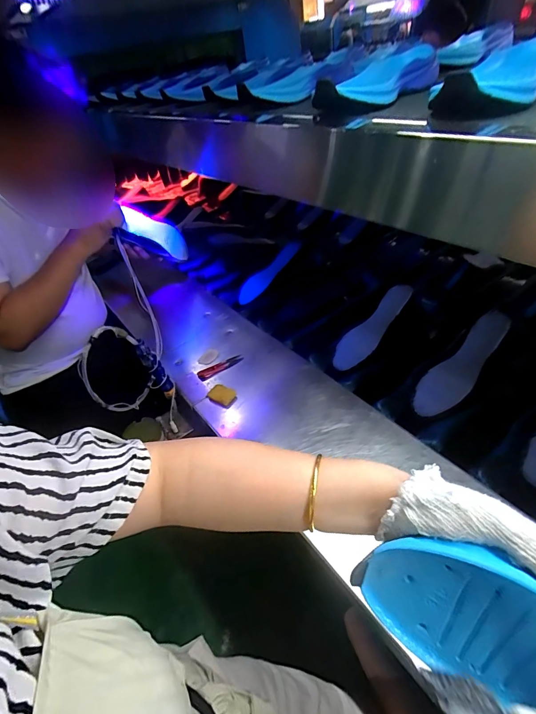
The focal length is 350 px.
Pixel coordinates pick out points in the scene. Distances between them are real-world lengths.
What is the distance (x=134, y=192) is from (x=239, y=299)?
3.615 feet

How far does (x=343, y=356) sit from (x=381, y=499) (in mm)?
541

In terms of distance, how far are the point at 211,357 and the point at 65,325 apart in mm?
439

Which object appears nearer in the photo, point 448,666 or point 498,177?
point 448,666

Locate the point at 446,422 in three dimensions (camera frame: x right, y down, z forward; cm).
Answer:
(32.1, 11.9, 64.1)

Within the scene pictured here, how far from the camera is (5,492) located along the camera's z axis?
0.630 ft

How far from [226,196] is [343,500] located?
1.672m

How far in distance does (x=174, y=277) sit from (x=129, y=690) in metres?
1.097

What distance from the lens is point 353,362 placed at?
30.21 inches

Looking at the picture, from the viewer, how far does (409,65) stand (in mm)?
504

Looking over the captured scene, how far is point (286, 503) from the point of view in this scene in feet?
0.907

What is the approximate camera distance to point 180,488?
0.289 metres

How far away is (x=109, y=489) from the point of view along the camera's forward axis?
0.246 meters

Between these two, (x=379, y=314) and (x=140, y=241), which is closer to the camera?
(x=379, y=314)

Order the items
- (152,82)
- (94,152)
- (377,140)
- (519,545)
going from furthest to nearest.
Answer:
1. (152,82)
2. (94,152)
3. (377,140)
4. (519,545)

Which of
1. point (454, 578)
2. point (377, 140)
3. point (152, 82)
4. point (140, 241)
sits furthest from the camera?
point (152, 82)

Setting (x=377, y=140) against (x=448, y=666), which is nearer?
(x=448, y=666)

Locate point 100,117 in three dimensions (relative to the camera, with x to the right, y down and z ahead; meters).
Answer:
(-0.420, -0.603, 0.891)

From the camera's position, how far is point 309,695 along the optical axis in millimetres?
466

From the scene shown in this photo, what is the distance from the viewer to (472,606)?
0.742 ft

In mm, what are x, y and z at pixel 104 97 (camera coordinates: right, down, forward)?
(-559, -891, 1214)

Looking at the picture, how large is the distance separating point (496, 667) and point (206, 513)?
218mm

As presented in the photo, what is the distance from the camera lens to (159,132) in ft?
2.610
